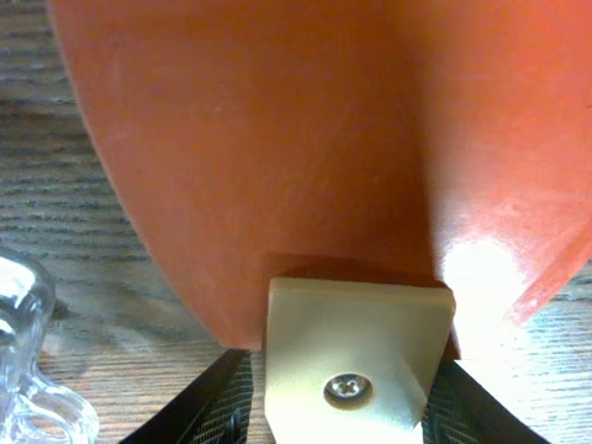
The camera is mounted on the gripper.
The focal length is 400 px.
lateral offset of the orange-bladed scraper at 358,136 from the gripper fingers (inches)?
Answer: 0.2 inches right
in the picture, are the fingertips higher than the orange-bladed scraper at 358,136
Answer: No
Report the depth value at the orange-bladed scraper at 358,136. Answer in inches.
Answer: Around 2.9 inches
